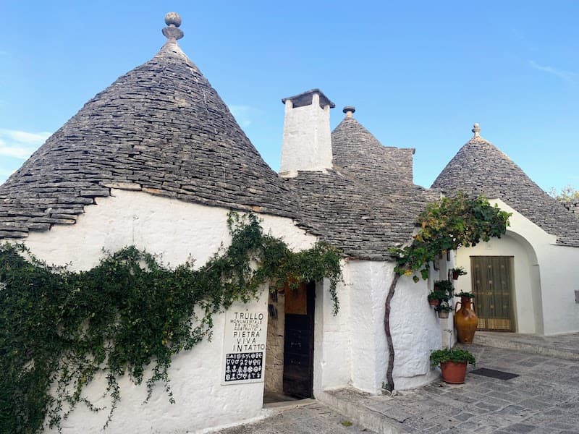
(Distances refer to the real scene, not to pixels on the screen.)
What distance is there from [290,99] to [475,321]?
7.95m

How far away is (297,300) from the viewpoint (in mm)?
7203

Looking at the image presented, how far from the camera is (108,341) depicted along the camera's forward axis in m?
4.54

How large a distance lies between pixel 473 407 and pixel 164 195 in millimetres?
5575

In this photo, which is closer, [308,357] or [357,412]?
[357,412]

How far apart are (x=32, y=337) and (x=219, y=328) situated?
2.29 metres

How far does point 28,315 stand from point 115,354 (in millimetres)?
1071

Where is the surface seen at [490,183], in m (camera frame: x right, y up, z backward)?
(7.05, 1.18, -12.95)

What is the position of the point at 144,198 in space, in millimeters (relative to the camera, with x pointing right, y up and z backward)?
(-2003, 255, -5090)

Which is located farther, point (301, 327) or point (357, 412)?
point (301, 327)

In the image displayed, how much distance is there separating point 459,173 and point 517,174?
6.44 feet

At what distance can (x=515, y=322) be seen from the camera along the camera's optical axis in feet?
38.3

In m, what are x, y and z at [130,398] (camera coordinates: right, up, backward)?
(-2.00, -2.29, -4.65)

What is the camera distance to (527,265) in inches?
462

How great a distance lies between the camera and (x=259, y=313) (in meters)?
5.87

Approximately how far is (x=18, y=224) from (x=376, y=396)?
226 inches

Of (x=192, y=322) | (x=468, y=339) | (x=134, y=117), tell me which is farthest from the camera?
(x=468, y=339)

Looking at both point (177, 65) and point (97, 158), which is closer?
point (97, 158)

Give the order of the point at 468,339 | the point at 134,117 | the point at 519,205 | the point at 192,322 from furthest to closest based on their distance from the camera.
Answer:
the point at 519,205 > the point at 468,339 > the point at 134,117 > the point at 192,322

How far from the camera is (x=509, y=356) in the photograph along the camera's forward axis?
8922mm

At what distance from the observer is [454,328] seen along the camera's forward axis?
10.1 meters

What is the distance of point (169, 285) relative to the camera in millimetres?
4922

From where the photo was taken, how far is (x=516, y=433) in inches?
182
